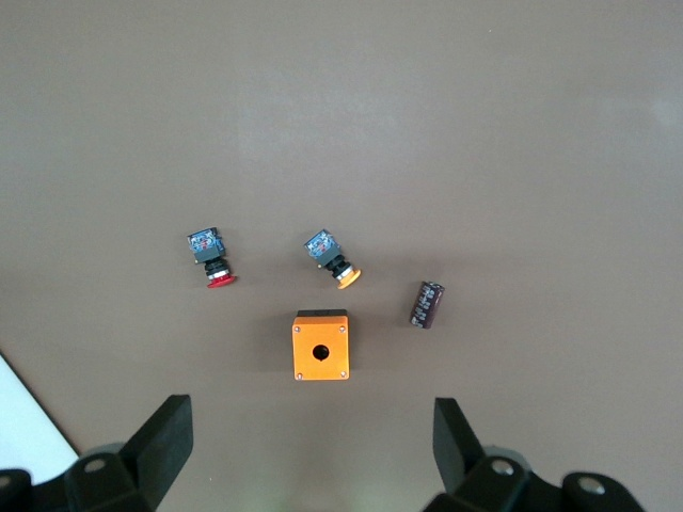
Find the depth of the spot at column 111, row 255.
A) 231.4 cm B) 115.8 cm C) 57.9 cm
C
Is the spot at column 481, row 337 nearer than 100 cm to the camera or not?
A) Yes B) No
A
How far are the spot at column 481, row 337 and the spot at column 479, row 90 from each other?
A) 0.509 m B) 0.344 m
B
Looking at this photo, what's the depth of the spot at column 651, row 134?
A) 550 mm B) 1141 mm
A
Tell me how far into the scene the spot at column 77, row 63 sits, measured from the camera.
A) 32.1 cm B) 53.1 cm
B
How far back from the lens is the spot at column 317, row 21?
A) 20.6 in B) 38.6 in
A
